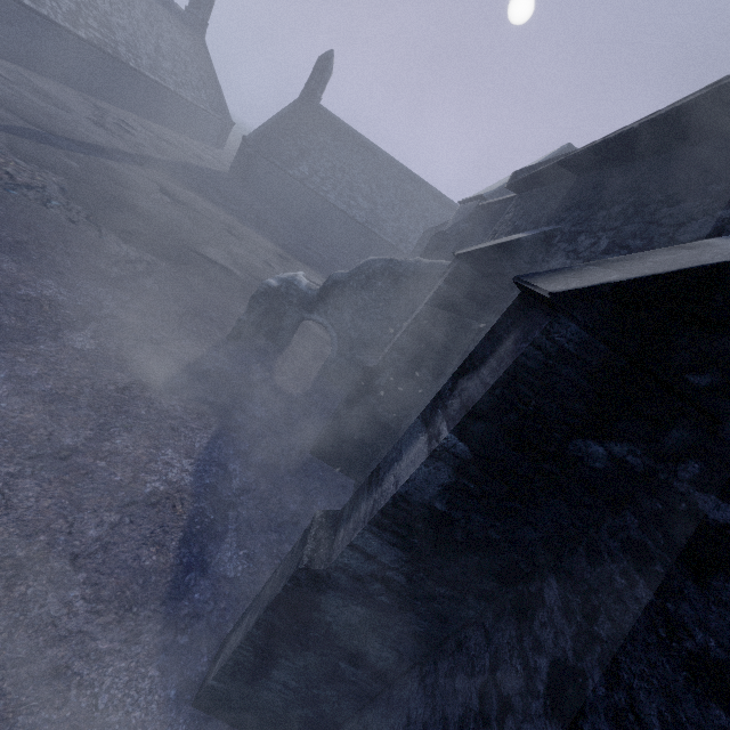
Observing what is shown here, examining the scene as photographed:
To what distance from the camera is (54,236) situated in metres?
8.64

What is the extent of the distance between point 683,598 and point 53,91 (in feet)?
99.0

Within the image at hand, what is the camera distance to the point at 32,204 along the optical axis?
924cm

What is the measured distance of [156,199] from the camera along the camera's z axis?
15.1 m

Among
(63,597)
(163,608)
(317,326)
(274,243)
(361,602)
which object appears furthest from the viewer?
(274,243)

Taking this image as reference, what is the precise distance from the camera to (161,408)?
20.6 ft

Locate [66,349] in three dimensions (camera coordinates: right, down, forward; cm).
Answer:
(-502, -26, 615)

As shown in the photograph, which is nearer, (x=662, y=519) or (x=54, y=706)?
(x=662, y=519)

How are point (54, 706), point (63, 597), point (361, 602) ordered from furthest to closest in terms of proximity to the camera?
point (63, 597) > point (54, 706) > point (361, 602)

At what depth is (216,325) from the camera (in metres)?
9.56

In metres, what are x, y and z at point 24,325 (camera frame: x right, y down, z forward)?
(-5.64, -0.65, 6.05)

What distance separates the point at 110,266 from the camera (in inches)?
353

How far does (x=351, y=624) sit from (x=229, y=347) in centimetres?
745

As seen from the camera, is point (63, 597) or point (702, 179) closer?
point (702, 179)

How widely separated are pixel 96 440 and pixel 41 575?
1.89m

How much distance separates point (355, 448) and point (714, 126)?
21.5 feet

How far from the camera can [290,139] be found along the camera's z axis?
31.6m

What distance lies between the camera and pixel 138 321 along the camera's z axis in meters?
7.87

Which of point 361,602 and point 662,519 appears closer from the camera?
point 662,519

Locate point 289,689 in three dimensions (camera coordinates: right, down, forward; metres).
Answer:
(-0.68, 2.89, 3.25)

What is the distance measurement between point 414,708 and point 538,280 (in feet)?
10.3

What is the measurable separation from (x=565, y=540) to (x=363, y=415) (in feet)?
16.2

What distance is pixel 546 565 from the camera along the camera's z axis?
2.37m
